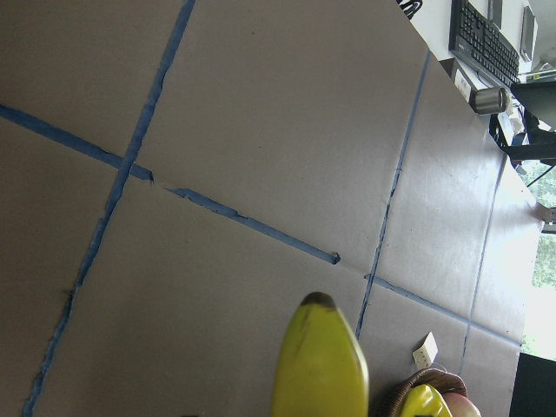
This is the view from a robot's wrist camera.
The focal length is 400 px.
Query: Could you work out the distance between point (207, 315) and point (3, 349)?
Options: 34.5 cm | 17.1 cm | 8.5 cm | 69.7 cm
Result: 17.1 cm
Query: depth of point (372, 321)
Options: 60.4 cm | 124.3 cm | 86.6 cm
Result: 60.4 cm
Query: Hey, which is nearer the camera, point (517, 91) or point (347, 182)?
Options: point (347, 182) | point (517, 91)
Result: point (347, 182)
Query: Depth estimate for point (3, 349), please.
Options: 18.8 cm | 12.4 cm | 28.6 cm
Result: 28.6 cm
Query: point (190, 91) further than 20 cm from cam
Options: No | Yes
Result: Yes
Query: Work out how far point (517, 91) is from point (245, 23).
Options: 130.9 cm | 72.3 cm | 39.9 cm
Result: 72.3 cm
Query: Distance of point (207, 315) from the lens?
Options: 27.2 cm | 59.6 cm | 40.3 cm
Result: 40.3 cm
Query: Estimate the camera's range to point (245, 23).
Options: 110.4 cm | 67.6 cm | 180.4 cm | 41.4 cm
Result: 41.4 cm
